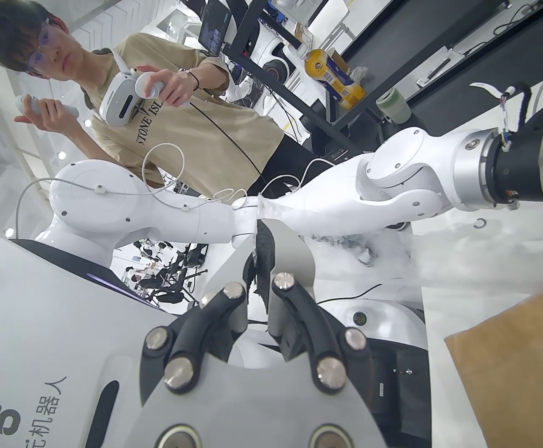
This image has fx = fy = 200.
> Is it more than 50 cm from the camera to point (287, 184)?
Yes
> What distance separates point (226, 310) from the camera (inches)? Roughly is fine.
3 in
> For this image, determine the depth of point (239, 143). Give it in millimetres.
632 mm
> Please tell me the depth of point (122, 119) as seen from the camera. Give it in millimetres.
553 mm
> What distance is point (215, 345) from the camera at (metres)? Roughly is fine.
0.07 m
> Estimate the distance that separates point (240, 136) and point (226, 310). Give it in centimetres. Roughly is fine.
64 cm
